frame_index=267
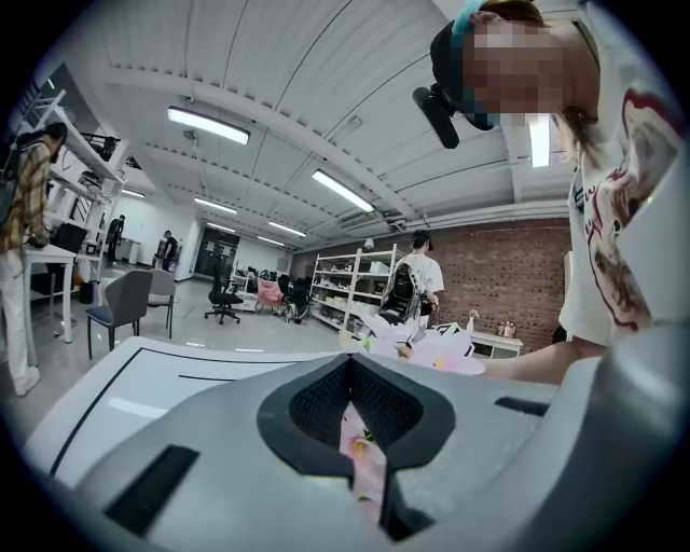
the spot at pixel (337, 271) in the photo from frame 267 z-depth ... 4.29 metres
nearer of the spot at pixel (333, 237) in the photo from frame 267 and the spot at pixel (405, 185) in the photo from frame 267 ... The spot at pixel (405, 185) in the photo from frame 267
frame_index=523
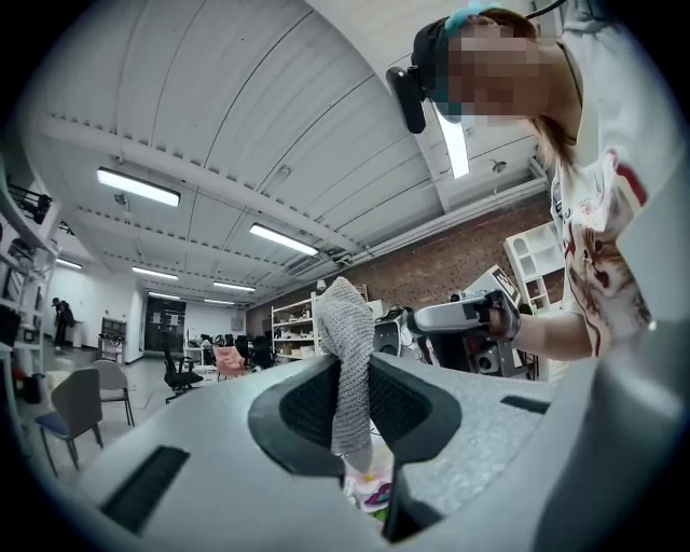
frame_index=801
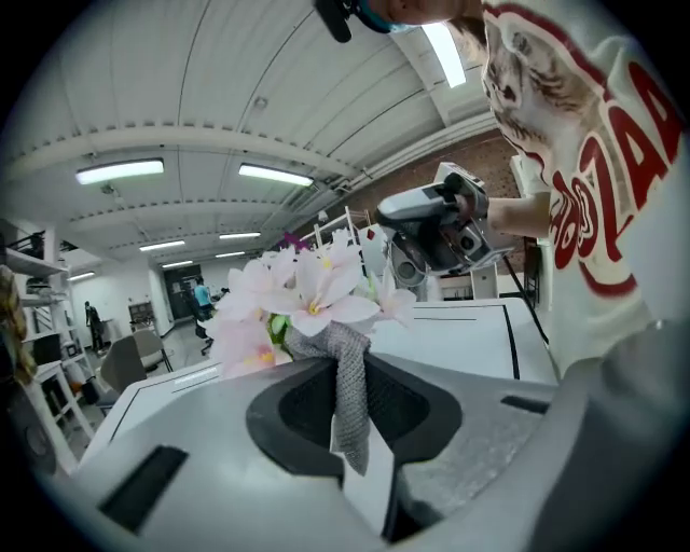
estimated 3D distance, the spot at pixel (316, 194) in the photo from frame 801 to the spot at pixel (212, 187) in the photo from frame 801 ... 2.12 metres
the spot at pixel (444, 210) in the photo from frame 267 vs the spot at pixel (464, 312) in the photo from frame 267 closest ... The spot at pixel (464, 312) in the photo from frame 267
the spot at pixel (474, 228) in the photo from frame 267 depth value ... 2.40 metres
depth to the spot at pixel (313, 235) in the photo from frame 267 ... 5.70 metres
